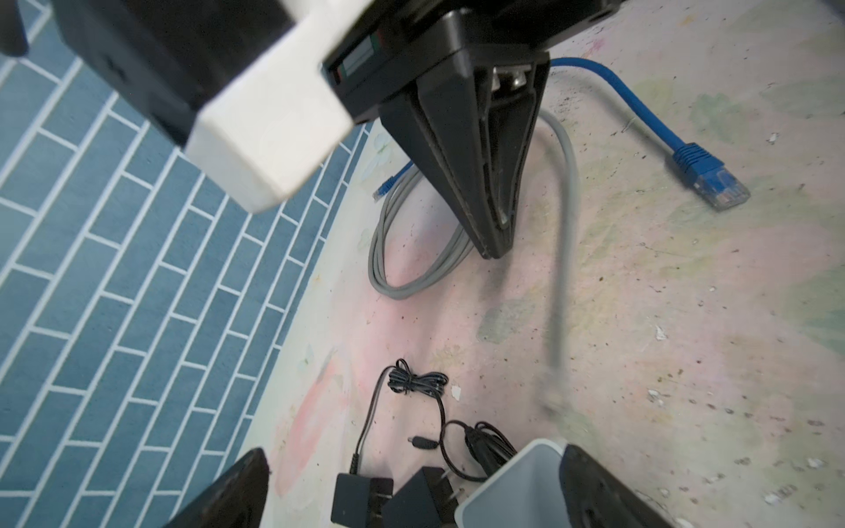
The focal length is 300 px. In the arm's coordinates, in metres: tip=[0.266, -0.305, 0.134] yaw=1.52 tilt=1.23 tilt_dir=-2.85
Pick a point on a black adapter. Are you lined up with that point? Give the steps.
Black adapter: at (424, 504)
Where the gripper would land, going straight down: (527, 478)
Offset right in the picture ~ -0.083 m
Offset up in the picture ~ -0.007 m
Picture right, in the arm's axes = (cos(yaw), sin(yaw)) = (cos(1.52), sin(1.52)) = (0.051, 0.999)
Picture up, in the arm's axes = (-sin(yaw), cos(yaw)) = (-0.999, 0.051)
Move = offset right * picture right + offset up * picture up = -0.083 * (0.051, 0.999) + (-0.007) * (-0.999, 0.051) = (0.003, -0.083) m
Target = tip + move = (0.266, -0.305) + (0.003, -0.083) = (0.269, -0.388) m
Distance to move = sqrt(0.003**2 + (-0.083)**2) = 0.083 m
Lined up (within 0.02 m)? 0.083 >= 0.02, so no
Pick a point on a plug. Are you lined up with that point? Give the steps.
Plug: at (705, 174)
Where the gripper would land, going straight down: (527, 478)
Offset right in the picture ~ 0.127 m
Offset up in the picture ~ 0.130 m
Picture right, in the arm's axes = (cos(yaw), sin(yaw)) = (cos(1.52), sin(1.52)) = (0.051, 0.999)
Picture up, in the arm's axes = (-sin(yaw), cos(yaw)) = (-0.999, 0.051)
Move = offset right * picture right + offset up * picture up = 0.127 * (0.051, 0.999) + 0.130 * (-0.999, 0.051) = (-0.123, 0.134) m
Target = tip + move = (0.266, -0.305) + (-0.123, 0.134) = (0.143, -0.171) m
Distance to move = sqrt((-0.123)**2 + 0.134**2) = 0.182 m
Lined up (within 0.02 m)? 0.182 >= 0.02, so no
